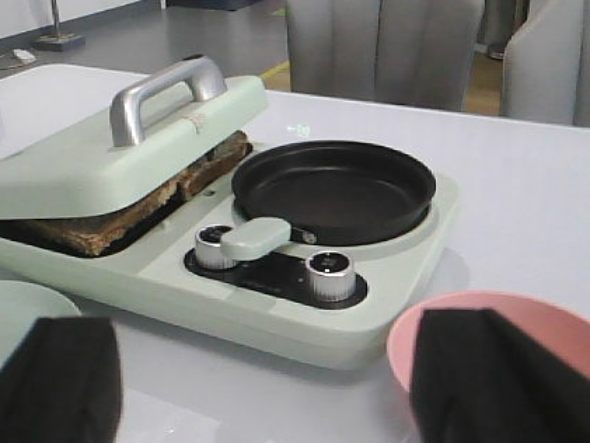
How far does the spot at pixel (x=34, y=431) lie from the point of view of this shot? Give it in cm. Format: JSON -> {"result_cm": 7.9}
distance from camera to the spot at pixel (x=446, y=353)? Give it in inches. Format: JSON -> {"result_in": 3.7}
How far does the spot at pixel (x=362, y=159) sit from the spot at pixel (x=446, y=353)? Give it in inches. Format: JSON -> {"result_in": 20.8}
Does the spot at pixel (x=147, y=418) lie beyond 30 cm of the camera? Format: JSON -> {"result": true}
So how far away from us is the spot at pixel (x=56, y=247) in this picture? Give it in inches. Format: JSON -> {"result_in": 19.9}
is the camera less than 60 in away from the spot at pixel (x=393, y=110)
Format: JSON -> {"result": true}
